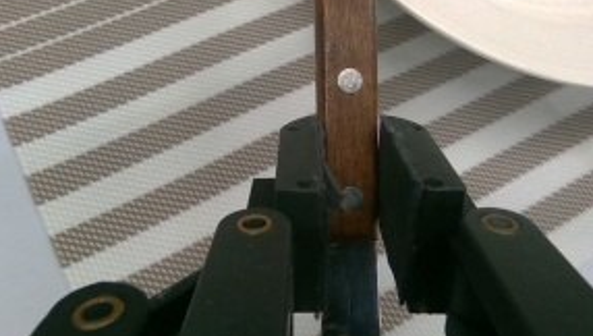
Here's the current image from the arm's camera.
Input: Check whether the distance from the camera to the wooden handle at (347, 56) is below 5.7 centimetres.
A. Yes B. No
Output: B
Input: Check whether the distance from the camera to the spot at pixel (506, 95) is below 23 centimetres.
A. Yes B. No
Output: A
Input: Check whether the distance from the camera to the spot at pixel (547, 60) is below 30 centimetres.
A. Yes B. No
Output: A
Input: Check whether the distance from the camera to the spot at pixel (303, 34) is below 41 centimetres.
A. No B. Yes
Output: B
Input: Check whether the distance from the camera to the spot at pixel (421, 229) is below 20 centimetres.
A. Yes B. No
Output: A
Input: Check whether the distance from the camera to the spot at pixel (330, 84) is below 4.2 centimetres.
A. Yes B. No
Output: B
